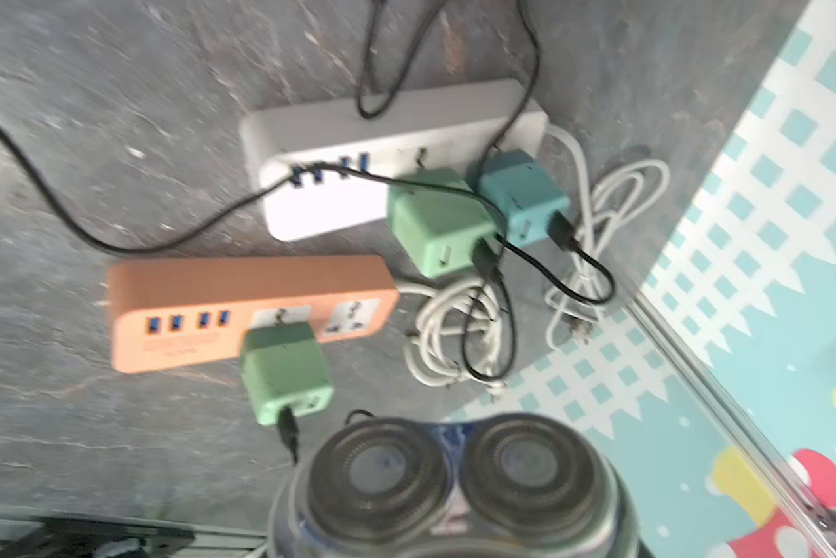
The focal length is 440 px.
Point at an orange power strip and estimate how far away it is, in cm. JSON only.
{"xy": [185, 307], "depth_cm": 21.5}
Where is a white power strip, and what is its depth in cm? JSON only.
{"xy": [447, 121], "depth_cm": 21.9}
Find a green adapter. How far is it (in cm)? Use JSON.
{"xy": [438, 225], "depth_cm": 20.6}
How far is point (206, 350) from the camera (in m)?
0.244
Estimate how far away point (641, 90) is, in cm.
33.2
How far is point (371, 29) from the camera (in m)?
0.191
